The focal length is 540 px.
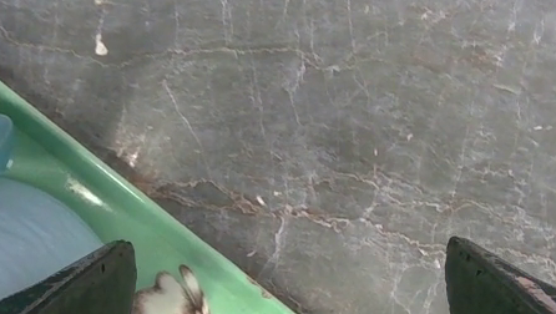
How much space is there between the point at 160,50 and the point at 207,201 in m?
0.061

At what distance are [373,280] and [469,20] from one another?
11.5 centimetres

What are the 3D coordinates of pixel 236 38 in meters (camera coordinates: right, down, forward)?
(-0.016, -0.046, 0.215)

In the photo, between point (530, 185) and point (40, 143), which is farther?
point (530, 185)

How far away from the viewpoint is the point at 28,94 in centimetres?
20.8

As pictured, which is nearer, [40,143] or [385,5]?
[40,143]

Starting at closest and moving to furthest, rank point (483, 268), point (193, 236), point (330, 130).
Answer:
point (483, 268), point (193, 236), point (330, 130)

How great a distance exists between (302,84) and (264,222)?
57mm

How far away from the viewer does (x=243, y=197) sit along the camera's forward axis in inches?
8.49

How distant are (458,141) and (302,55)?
0.074 meters

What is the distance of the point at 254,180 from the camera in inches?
8.50

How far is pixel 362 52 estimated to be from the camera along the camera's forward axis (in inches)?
8.65

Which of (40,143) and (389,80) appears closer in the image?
(40,143)

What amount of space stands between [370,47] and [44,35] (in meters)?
0.127

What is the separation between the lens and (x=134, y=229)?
20.7 cm

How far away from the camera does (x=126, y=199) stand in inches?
7.81

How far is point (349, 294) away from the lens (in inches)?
8.67

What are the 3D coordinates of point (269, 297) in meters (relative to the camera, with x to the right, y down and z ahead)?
(-0.003, 0.052, 0.197)

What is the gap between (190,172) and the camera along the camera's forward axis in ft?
0.701

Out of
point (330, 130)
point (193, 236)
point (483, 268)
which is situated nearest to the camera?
point (483, 268)

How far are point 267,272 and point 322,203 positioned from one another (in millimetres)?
36

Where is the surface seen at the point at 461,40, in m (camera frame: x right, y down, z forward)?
(0.076, -0.048, 0.224)

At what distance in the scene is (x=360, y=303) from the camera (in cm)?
22.1
